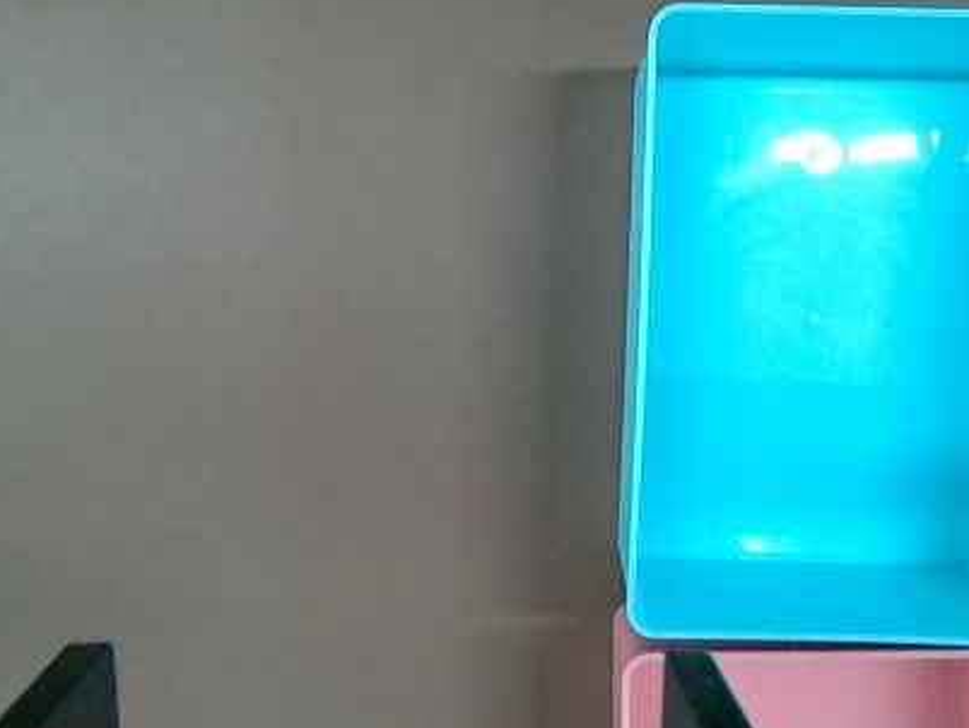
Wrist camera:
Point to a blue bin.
column 635, row 353

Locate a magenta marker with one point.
not in this picture

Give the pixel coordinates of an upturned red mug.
not in the image

